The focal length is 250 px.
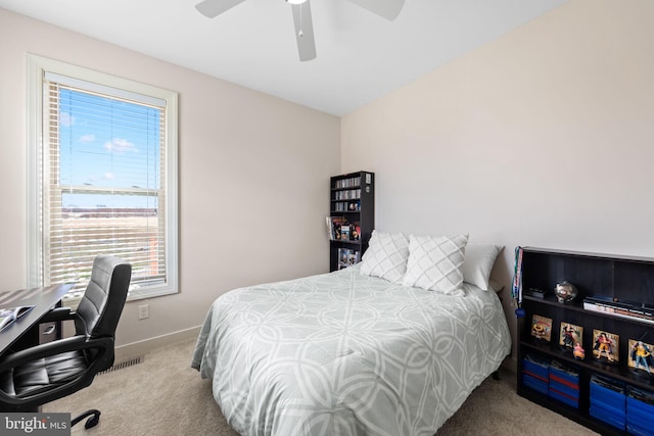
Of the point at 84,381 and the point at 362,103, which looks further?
the point at 362,103

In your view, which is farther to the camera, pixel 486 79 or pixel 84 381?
pixel 486 79

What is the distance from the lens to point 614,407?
4.65 ft

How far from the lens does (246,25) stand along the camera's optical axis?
1.96 metres

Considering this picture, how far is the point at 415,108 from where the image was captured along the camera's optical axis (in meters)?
2.74

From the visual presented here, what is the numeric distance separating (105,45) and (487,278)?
370 cm

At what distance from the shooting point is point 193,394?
1741 millimetres

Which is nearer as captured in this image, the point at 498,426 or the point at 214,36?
the point at 498,426

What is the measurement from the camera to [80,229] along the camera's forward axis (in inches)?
82.0

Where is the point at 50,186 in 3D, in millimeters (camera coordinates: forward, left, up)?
(1972, 2162, 248)

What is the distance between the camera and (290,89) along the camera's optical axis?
2930 mm

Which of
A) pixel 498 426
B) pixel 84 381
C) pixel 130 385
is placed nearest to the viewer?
pixel 84 381

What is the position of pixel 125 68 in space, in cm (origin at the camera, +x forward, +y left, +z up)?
(223, 179, 132)

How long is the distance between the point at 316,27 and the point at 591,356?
2982 millimetres

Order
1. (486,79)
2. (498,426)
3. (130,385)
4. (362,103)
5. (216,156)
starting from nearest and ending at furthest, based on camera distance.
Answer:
(498,426)
(130,385)
(486,79)
(216,156)
(362,103)

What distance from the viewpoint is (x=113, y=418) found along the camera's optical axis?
60.5 inches

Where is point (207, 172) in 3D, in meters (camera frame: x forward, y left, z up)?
(2.63, 1.24, 0.48)

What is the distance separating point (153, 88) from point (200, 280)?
1.90m

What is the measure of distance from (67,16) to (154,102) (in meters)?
0.72

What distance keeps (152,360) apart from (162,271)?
0.77 metres

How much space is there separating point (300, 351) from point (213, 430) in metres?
0.90

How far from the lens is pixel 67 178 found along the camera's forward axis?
2033mm

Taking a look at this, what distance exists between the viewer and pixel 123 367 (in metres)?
2.07
